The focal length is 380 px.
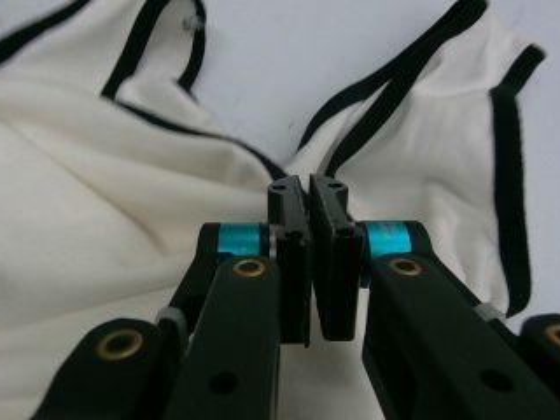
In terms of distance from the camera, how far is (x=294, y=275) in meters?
0.08

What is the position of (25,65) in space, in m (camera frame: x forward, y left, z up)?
(0.182, 0.126, 0.071)

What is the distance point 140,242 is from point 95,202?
2.6 cm

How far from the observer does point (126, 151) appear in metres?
0.16

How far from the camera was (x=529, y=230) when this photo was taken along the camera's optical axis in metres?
0.16

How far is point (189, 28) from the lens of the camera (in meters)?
0.20

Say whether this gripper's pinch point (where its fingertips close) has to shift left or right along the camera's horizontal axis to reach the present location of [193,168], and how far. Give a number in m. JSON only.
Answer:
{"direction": "left", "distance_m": 0.042}

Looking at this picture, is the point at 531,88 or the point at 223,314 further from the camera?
the point at 531,88

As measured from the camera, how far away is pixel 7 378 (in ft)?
0.38

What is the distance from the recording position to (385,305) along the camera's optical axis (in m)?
0.07

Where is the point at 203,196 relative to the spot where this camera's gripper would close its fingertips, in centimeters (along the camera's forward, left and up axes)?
(3.7, 3.5, 1.1)

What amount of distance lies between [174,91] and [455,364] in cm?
16.4

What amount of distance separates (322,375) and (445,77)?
0.15 metres

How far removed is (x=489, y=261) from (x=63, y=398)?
0.483 ft

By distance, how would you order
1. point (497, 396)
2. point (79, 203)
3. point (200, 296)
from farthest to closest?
point (79, 203), point (200, 296), point (497, 396)

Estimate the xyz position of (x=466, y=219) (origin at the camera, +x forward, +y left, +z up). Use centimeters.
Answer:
(15.8, -7.6, -0.4)

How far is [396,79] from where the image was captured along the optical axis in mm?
187

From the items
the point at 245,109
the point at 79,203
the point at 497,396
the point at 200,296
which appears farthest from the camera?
the point at 245,109

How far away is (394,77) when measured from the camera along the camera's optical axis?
0.19 m

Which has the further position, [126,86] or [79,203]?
[126,86]

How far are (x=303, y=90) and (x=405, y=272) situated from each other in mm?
133

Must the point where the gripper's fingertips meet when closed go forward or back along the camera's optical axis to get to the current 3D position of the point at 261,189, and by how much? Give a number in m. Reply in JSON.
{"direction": "forward", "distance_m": 0.040}

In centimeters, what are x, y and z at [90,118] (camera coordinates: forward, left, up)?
(16.2, 8.3, 4.0)

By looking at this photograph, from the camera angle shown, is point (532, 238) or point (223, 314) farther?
point (532, 238)

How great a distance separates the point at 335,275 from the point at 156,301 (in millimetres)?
78

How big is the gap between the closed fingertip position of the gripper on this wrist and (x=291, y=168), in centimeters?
5.6

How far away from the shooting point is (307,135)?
0.17 m
